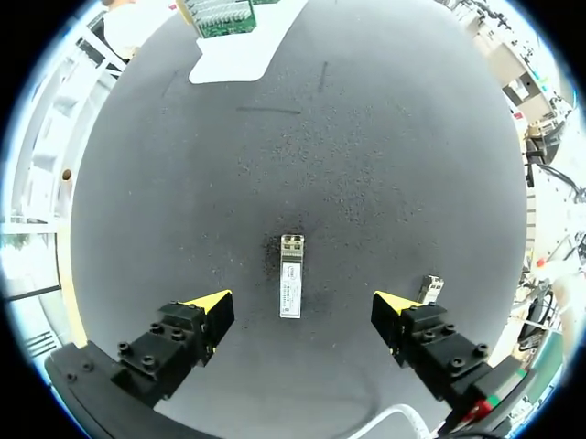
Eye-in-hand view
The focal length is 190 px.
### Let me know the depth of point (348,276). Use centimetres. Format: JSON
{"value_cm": 12.7}

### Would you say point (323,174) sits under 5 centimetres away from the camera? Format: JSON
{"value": false}

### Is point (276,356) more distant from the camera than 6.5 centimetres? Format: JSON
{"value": true}

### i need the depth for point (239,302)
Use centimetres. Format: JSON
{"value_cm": 12.6}

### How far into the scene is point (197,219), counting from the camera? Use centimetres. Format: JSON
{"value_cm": 12.8}

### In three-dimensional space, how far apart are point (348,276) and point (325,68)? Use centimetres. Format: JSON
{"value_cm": 17.7}

